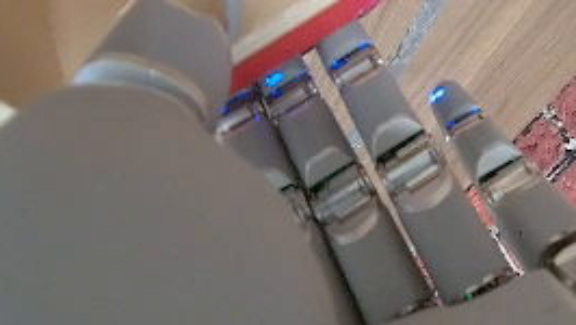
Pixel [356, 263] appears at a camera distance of 0.11 m.
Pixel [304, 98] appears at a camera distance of 0.14 m.
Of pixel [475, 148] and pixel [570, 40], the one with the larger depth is pixel [570, 40].
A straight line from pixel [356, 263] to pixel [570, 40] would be 0.40 m long.
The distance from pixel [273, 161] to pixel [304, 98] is 0.02 m.
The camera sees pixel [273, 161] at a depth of 0.13 m.
